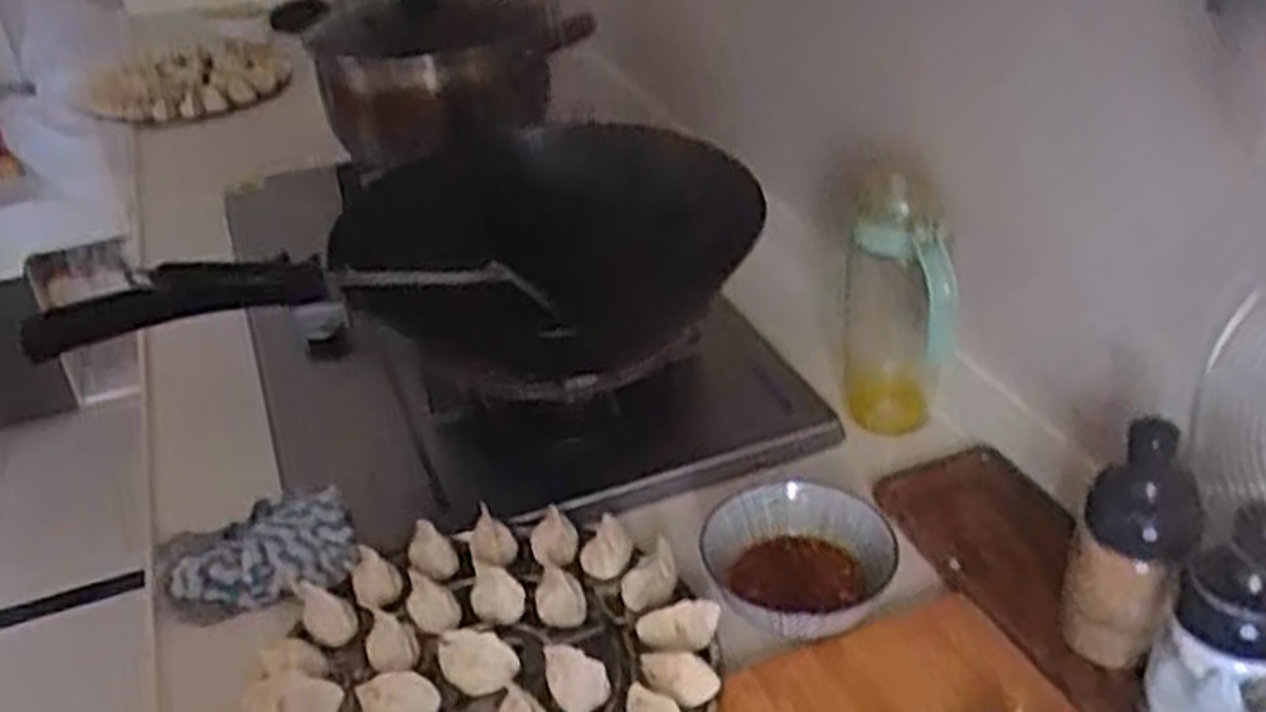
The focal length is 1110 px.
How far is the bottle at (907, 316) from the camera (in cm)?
81.5
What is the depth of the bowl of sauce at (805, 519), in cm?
68.9
